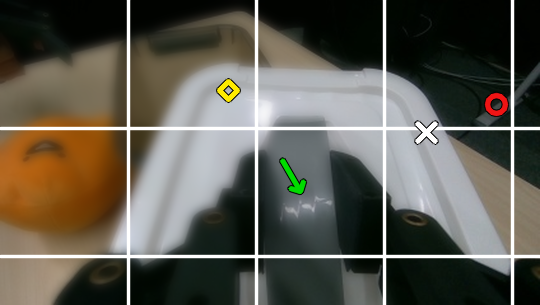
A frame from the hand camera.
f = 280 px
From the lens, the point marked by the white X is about seventeen centimetres away.
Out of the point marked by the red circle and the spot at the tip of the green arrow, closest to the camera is the spot at the tip of the green arrow.
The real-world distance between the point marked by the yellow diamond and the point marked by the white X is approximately thirteen centimetres.
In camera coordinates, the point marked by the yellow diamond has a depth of twenty centimetres.
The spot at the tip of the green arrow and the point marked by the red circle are two hundred nine centimetres apart.
